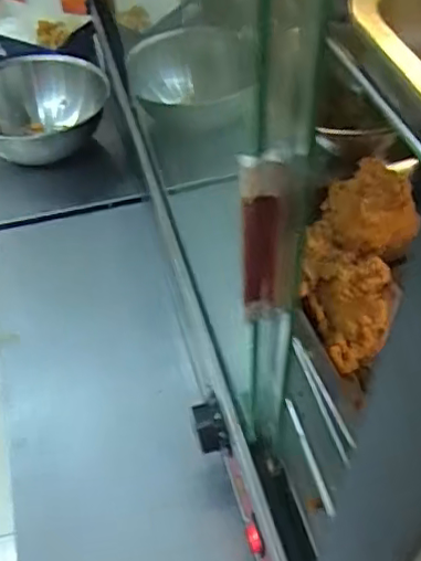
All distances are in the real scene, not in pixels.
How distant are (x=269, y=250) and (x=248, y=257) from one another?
0.010 metres

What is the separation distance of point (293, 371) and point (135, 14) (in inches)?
31.96

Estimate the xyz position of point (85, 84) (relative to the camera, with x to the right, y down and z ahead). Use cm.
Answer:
(-16.7, -26.3, 87.5)

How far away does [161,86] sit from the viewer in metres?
0.909

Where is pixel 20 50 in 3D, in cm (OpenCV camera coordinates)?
(-27.5, -33.4, 94.9)

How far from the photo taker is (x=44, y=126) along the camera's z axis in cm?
90.5

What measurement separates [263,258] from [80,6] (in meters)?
0.946

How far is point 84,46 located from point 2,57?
185 millimetres

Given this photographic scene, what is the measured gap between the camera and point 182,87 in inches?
34.93

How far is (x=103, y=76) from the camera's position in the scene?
0.883m

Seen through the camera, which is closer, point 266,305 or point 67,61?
point 266,305

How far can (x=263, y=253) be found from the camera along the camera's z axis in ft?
0.972

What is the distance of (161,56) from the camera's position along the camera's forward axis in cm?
92.6

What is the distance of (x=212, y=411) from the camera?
20.16 inches

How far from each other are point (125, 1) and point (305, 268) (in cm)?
79.2

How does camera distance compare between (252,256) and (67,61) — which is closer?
(252,256)

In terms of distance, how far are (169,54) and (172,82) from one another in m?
0.078

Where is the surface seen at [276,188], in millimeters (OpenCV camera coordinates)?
(27, -38, 264)

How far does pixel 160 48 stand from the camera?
91.2 centimetres

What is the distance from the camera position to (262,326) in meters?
0.356

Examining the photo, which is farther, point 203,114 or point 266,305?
point 203,114
